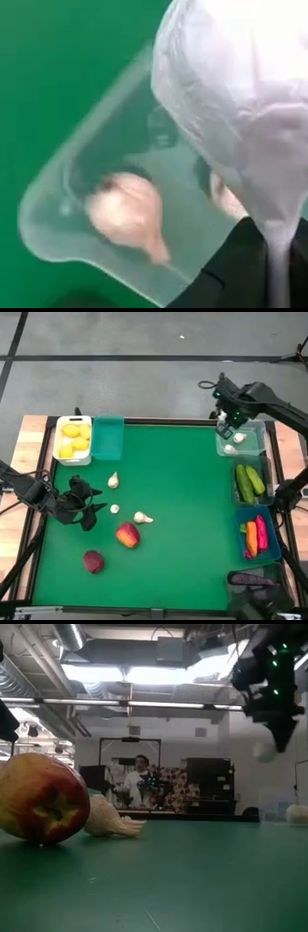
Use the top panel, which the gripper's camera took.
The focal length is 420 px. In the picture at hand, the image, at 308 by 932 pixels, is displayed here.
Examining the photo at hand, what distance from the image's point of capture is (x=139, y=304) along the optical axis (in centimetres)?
28.1

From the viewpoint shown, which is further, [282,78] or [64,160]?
[64,160]

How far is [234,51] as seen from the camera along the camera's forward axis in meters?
0.083

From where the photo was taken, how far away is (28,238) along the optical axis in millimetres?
261

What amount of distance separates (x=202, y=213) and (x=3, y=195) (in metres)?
0.121

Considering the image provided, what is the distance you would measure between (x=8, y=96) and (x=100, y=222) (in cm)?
8.8

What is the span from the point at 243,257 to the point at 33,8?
212 mm

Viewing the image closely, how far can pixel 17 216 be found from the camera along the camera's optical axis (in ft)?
0.854

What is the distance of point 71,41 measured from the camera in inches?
9.87

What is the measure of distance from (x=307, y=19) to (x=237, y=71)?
0.71 inches

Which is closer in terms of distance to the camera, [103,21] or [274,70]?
[274,70]

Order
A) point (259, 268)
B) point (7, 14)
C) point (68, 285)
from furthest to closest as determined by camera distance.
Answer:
point (68, 285) > point (7, 14) > point (259, 268)

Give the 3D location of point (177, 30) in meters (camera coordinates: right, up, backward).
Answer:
(0.005, 0.027, -0.092)

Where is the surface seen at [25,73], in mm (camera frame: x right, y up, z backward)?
(-70, 45, -250)

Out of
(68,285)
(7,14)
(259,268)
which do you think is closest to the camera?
(259,268)

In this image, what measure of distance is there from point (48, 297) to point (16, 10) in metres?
0.169

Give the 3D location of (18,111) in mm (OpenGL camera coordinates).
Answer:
(-74, 24, -252)

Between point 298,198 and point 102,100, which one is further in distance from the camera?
point 102,100

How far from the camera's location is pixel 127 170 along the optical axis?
265 millimetres

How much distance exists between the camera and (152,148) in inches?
10.46

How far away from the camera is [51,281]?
26.9cm

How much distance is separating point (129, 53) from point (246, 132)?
0.188m

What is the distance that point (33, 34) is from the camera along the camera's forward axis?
24.7 centimetres
